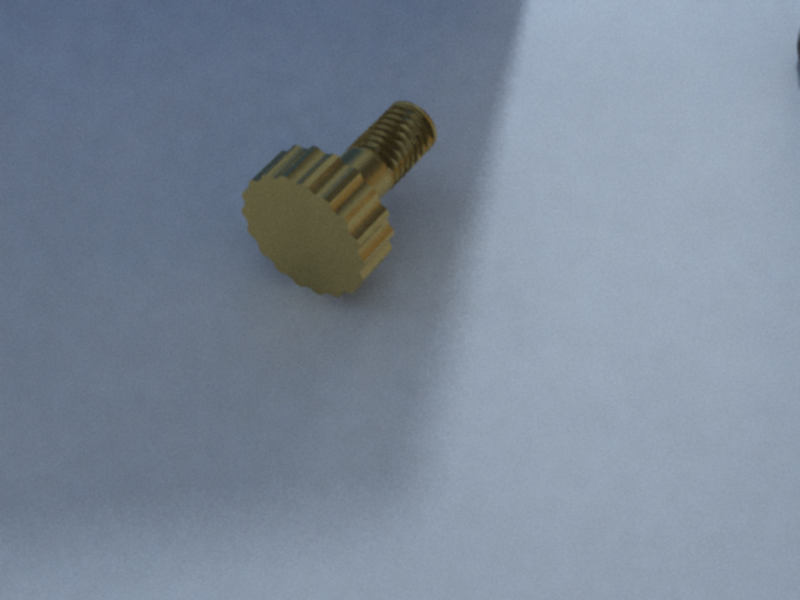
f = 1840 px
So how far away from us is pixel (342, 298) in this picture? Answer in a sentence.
Pixel (342, 298) sits about 47.7 cm away.
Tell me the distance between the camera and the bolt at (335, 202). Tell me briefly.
Looks like 45.2 cm.
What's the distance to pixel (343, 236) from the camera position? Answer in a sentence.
The depth is 45.5 cm.
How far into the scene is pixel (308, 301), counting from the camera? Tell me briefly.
About 47.7 cm from the camera.
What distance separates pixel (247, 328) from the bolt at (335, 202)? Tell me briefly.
Best guess: 4.3 cm.
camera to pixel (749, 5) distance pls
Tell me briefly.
55.8 cm.
